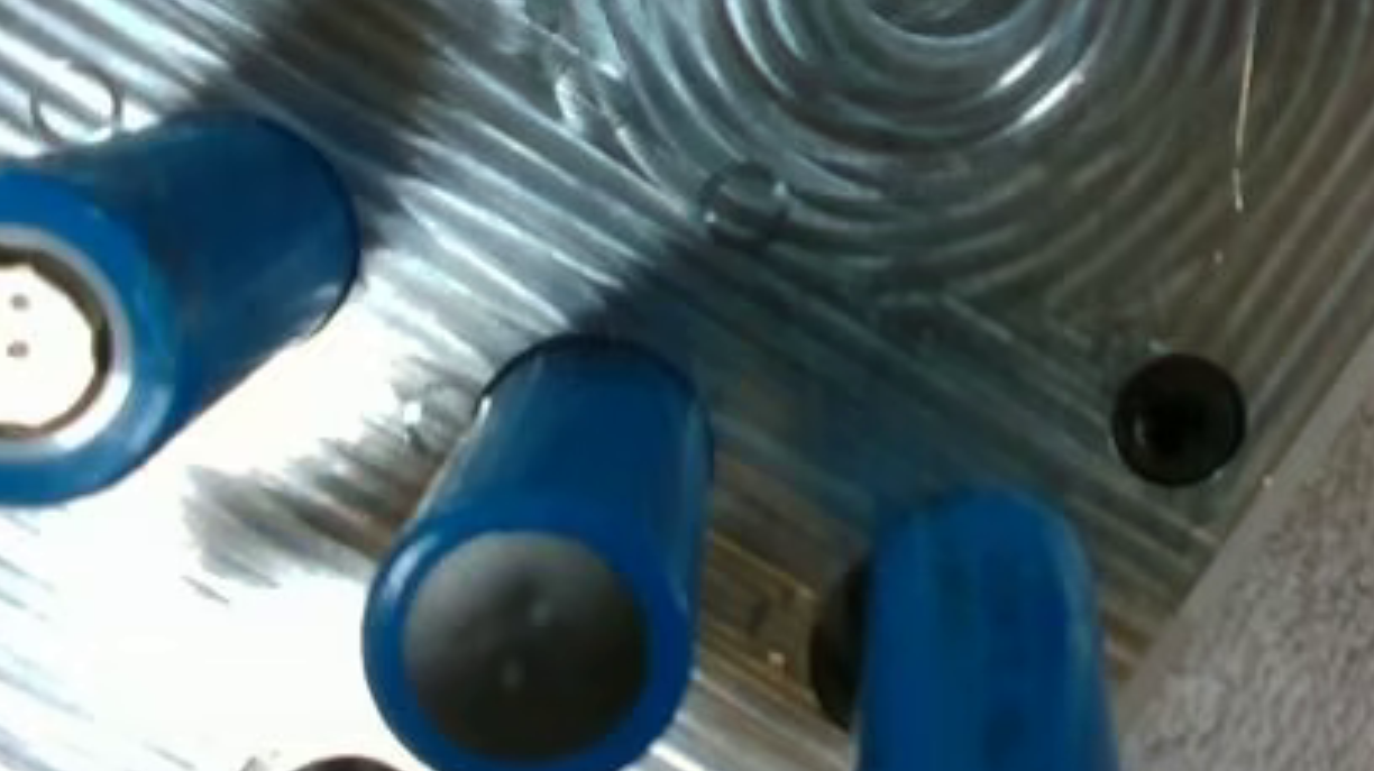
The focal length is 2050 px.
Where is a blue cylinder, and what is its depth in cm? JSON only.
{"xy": [45, 314], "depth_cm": 10.8}
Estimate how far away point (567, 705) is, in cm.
11.5
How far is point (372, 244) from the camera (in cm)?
15.1
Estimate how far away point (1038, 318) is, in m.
0.155
